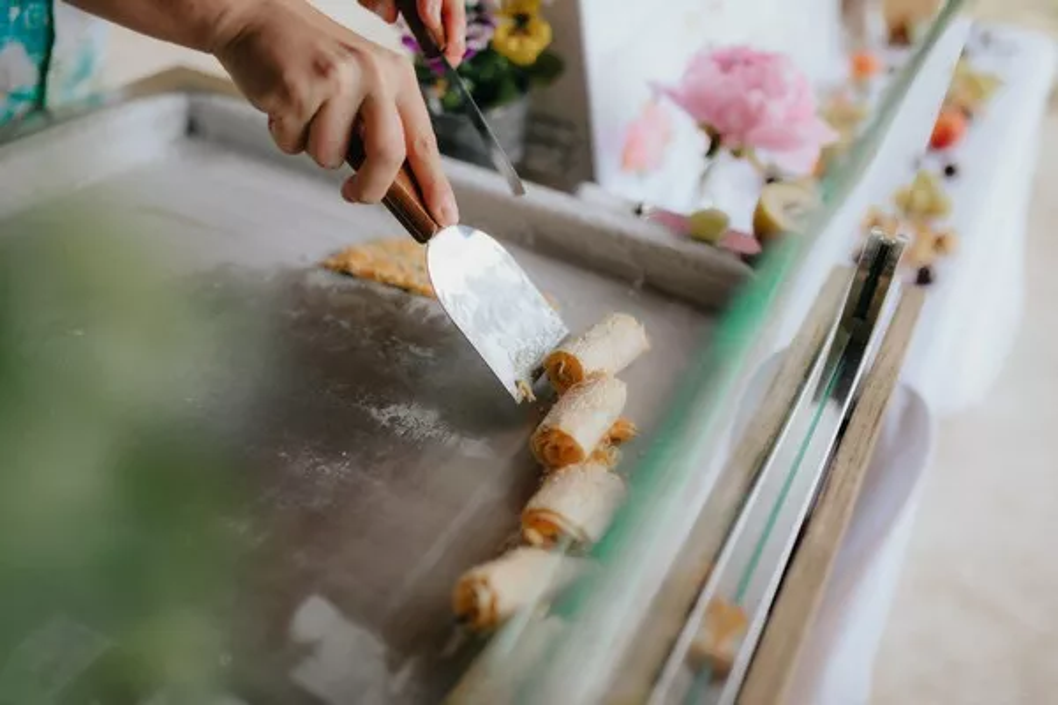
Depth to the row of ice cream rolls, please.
76.1 cm.
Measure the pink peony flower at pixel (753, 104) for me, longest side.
12.2 cm.
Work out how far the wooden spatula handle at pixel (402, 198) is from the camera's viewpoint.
79.2 cm.
